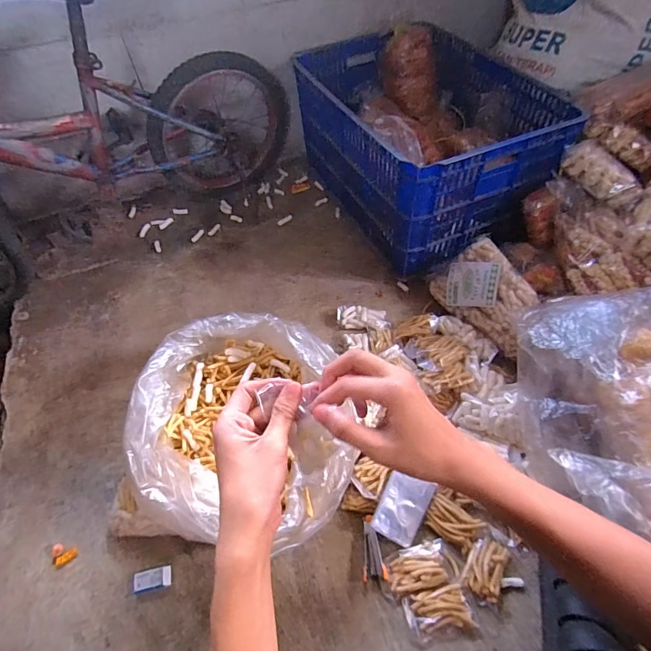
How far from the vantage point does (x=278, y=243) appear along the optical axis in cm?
105.3

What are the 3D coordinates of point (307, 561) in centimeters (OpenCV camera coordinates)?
(-2.8, 37.6, 63.8)

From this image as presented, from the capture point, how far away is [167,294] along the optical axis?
3.139 ft

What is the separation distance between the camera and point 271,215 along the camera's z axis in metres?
1.114

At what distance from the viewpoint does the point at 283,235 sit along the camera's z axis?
1.074m

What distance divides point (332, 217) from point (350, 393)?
0.851 metres

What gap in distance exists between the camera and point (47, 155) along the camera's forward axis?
82.6 centimetres

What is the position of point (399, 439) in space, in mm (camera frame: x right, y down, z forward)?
(59, 91, 322)

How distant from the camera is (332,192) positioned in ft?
3.646

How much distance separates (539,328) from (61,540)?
0.859m

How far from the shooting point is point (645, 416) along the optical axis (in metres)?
0.553

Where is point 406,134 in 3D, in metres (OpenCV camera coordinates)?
(0.150, -0.354, 0.747)

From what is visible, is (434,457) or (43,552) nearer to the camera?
(434,457)

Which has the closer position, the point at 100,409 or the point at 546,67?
the point at 100,409

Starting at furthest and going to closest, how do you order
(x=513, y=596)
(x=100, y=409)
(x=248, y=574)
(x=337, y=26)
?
(x=337, y=26)
(x=100, y=409)
(x=513, y=596)
(x=248, y=574)

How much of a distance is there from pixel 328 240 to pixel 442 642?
85.3 cm

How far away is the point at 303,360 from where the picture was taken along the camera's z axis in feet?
2.088

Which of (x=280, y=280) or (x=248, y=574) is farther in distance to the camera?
(x=280, y=280)

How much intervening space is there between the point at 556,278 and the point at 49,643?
3.500 feet

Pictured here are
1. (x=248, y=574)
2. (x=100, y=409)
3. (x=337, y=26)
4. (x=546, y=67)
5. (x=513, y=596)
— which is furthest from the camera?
(x=337, y=26)

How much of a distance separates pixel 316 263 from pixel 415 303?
0.882 feet

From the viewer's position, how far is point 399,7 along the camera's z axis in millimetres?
1040

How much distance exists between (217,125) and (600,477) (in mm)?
1062
